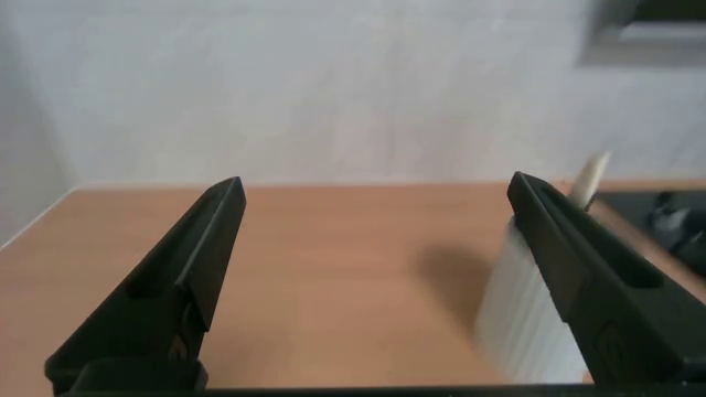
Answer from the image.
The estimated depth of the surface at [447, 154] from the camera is 93 centimetres.
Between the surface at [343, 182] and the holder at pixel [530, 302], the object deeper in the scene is the surface at [343, 182].
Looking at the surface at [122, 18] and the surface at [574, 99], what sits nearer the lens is the surface at [122, 18].
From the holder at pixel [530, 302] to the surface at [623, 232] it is 54 centimetres.
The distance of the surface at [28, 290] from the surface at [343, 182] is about 64 centimetres.
